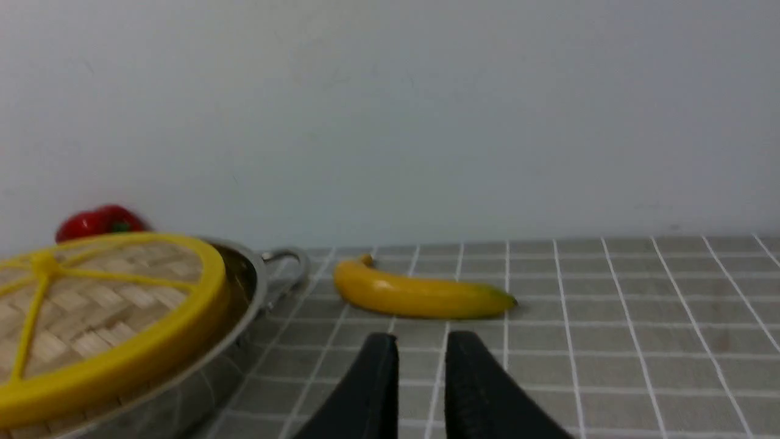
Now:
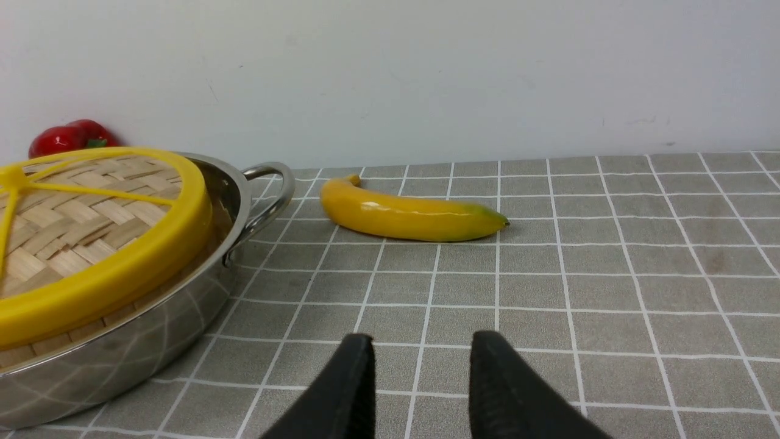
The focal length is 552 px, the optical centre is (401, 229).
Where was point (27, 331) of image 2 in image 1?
[49, 407]
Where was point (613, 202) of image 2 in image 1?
[620, 283]
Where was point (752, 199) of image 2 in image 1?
[756, 279]
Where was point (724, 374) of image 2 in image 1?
out of view
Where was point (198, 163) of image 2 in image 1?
[219, 248]
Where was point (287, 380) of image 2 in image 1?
out of view
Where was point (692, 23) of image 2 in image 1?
[685, 112]
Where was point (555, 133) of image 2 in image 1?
[560, 214]
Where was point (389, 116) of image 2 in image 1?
[400, 199]
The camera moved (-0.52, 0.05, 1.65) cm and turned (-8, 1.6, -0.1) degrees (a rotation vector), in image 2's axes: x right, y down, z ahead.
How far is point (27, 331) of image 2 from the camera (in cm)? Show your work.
Match in image 1: (49, 407)
Lens distortion: small
With the camera's turn undone = (49, 407) rotated by (8, -1.6, 0.1) degrees = (39, 327)
Parallax in x = 39 - 27 = 12 px
Pixels from centre = 39 - 401 = -362 px
Depth = (focal length · move right - pixels from centre · move ahead) / parallax = (552 · (-0.52) - (-362) · 1.65) / 12 = (-287.04 - (-597.3)) / 12 = 310.26 / 12 = 25.9 cm
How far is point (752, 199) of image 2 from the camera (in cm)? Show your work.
Match in image 1: (756, 279)
Lens distortion: small
With the camera's turn undone = (756, 279) rotated by (8, -1.6, 0.1) degrees = (734, 202)
Parallax in x = 734 - 752 = -18 px
Pixels from centre = 734 - 401 = 333 px
Depth = (focal length · move right - pixels from centre · move ahead) / parallax = (552 · (-0.52) - 333 · 1.65) / (-18) = (-287.04 - 549.45) / (-18) = -836.49 / (-18) = 46.5 cm
